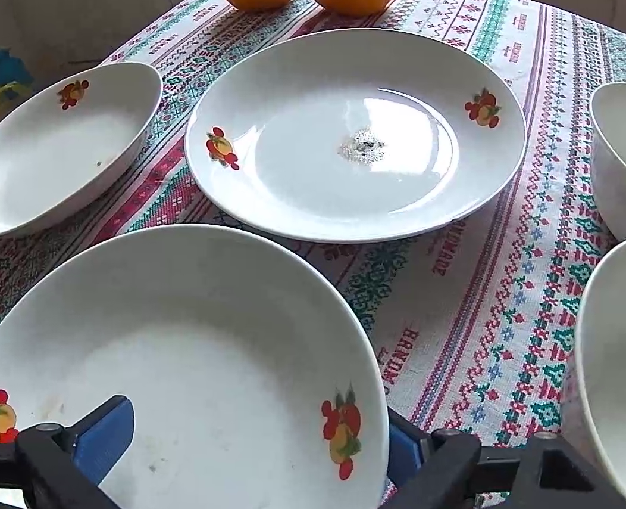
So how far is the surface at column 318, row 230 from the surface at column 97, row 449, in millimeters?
~130 mm.
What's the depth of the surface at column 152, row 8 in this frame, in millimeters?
~1224 mm.
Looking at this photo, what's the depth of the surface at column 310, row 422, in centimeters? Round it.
~15 cm.
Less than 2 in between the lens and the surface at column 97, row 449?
No.
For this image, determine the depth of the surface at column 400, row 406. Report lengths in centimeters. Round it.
~16 cm.
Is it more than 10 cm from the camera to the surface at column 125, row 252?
Yes.
